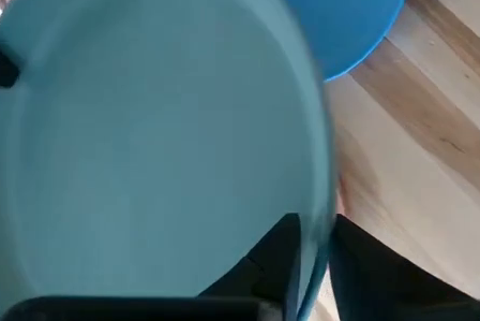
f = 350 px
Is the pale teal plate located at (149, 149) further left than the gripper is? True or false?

true

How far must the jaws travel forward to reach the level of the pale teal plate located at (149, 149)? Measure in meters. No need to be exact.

0.05 m

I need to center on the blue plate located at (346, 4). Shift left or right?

right

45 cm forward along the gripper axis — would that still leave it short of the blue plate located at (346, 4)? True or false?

false

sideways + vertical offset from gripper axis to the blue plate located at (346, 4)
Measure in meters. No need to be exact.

0.04 m right and 0.09 m up

